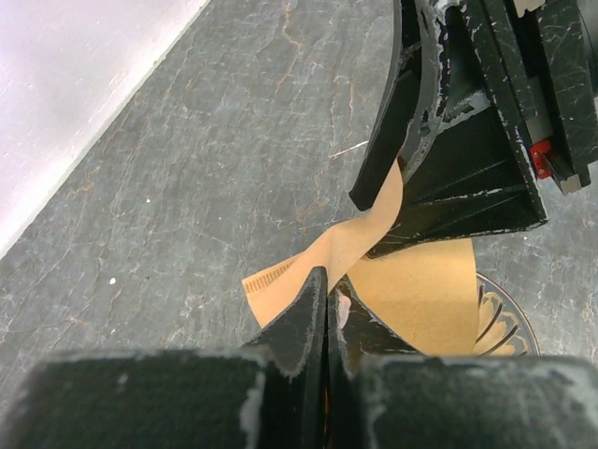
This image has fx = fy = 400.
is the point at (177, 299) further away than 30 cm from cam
Yes.
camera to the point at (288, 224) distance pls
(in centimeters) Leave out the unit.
43.2
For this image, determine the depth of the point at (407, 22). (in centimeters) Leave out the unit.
15.2
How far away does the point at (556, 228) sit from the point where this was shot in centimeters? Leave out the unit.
36.1
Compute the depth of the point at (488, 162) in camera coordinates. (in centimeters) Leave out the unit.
14.5
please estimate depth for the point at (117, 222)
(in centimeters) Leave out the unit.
48.7
